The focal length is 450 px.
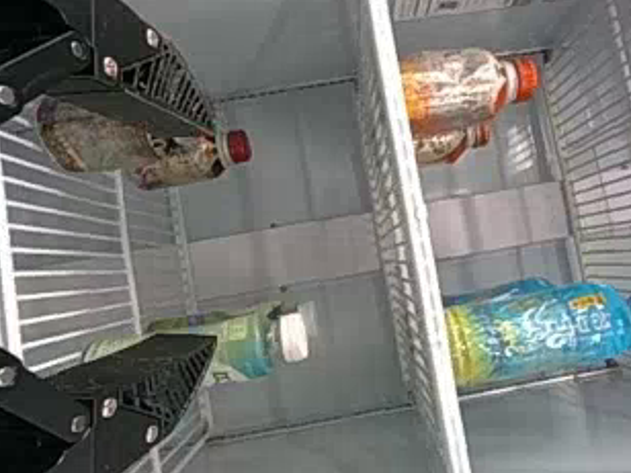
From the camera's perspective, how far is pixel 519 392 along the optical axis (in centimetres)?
56.9

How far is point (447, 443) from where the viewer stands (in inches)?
11.44

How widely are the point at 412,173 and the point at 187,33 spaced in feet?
1.009

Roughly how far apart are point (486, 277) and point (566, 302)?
29.9cm

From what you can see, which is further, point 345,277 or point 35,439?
point 345,277

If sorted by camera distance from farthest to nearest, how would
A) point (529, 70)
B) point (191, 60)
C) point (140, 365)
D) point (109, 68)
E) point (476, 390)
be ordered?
point (476, 390)
point (191, 60)
point (529, 70)
point (140, 365)
point (109, 68)

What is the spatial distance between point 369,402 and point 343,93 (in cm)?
44.7

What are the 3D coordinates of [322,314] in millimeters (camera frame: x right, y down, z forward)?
(12, 112, 641)

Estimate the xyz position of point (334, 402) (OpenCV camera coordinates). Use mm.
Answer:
(29, 234, 628)

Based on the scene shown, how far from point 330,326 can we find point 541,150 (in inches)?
16.18

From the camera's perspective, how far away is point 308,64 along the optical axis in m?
0.572

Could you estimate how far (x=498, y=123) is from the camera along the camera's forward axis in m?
0.647

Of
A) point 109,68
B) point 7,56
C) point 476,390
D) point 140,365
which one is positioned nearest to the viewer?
point 7,56

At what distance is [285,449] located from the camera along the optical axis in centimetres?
53.8

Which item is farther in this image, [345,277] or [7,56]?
[345,277]

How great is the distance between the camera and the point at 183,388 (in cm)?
17.6

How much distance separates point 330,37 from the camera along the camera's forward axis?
1.681 feet

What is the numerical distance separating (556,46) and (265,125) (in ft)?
1.424

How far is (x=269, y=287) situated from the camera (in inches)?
25.29

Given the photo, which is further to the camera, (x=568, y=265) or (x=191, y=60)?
(x=568, y=265)

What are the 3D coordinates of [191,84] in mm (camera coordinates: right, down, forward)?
(-48, -59, 180)

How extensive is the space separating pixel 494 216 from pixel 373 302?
214 mm

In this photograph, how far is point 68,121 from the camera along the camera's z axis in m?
0.367
